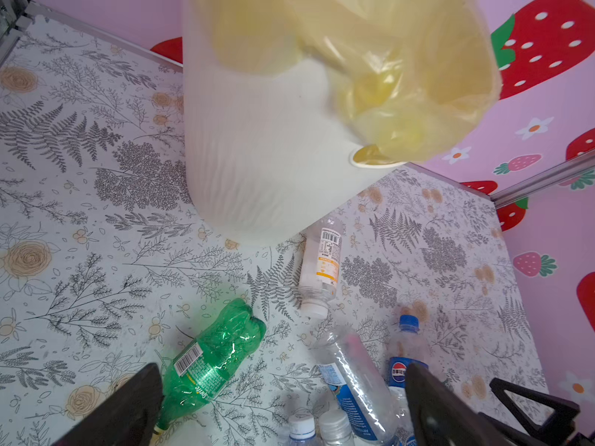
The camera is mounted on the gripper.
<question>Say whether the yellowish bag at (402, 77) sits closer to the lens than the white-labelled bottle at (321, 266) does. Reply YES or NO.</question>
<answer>YES</answer>
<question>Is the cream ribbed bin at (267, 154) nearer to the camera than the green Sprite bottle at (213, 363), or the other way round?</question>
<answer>The cream ribbed bin</answer>
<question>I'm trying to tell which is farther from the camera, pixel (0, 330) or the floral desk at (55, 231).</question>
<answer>The floral desk at (55, 231)</answer>
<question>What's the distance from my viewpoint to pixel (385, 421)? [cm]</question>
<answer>About 32.5 cm</answer>
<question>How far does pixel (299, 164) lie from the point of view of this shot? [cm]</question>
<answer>About 19.2 cm</answer>
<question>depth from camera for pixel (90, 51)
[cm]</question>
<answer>About 39.2 cm</answer>
